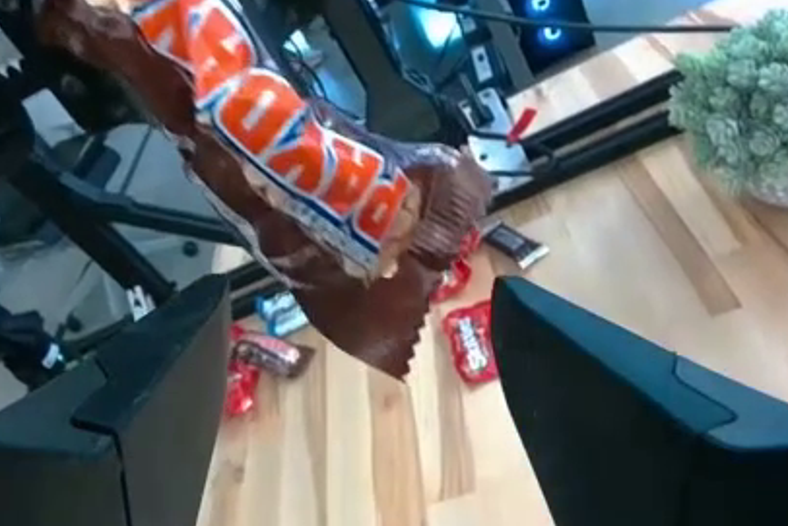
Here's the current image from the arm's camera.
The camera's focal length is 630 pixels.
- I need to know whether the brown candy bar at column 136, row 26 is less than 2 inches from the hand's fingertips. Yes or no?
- No.
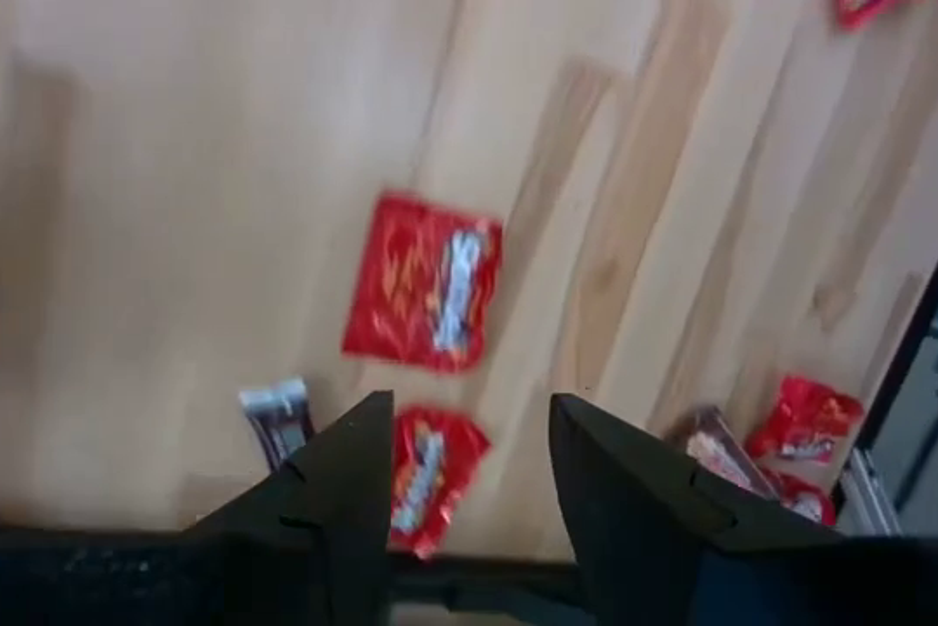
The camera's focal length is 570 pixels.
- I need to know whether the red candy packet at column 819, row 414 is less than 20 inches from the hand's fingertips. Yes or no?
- Yes.
